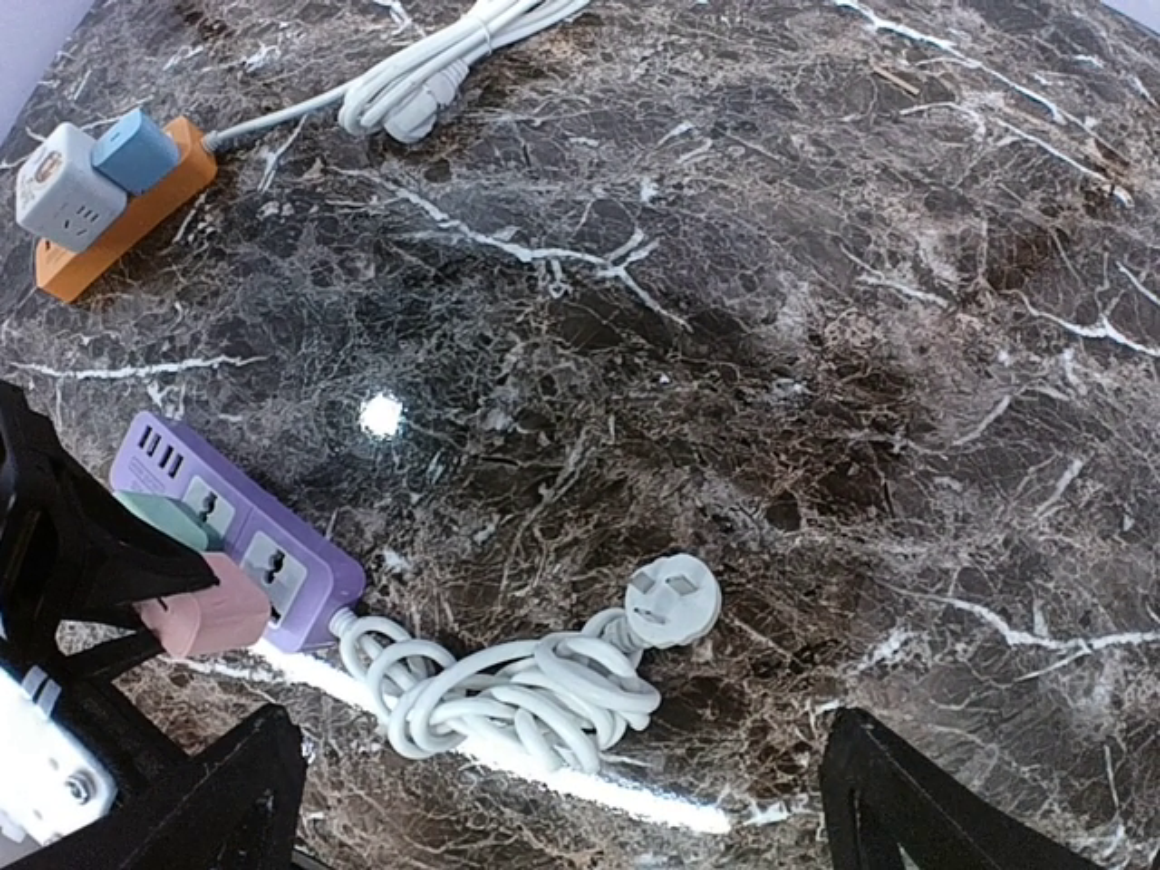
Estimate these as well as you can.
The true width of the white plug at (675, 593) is 0.04 m.
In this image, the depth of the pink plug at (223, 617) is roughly 0.20 m.
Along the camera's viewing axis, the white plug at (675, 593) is 0.22 m out.
